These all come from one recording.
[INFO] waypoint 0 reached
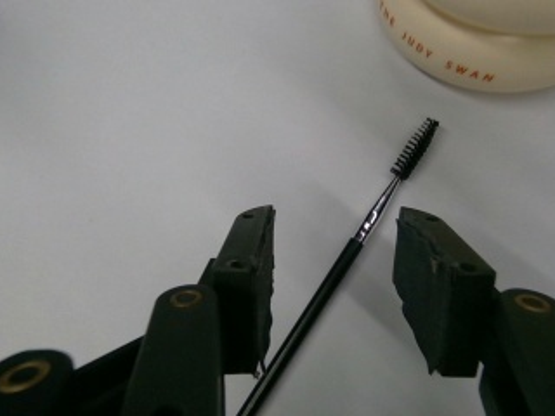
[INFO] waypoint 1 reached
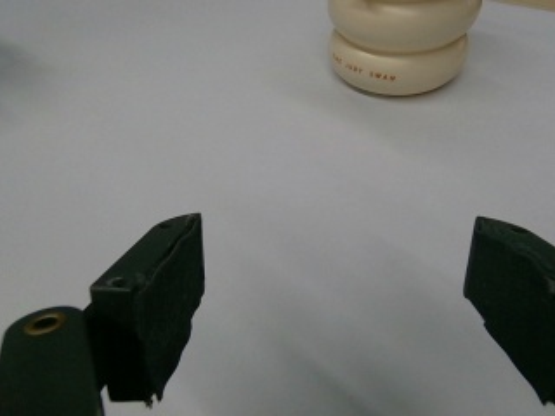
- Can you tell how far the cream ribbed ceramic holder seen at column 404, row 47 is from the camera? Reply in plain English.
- The depth is 23.3 centimetres.
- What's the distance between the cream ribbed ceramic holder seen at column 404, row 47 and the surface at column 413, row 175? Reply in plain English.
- The distance is about 8.6 centimetres.
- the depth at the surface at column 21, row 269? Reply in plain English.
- 20.5 centimetres.
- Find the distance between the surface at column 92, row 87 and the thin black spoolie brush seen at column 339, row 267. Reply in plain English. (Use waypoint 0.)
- Roughly 15.0 centimetres in a straight line.
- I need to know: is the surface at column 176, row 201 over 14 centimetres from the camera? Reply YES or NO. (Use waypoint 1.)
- YES.
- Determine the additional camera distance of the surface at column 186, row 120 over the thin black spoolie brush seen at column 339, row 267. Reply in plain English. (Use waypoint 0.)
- 3.4 centimetres behind.
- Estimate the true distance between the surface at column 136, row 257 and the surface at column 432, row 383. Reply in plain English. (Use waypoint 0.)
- Close to 12.5 centimetres.
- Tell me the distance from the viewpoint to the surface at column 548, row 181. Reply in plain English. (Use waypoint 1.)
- Close to 19.6 centimetres.
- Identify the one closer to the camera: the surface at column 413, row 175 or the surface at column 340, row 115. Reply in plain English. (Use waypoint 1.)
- Looks like the surface at column 413, row 175.
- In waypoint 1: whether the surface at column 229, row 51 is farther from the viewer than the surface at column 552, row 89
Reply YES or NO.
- YES.
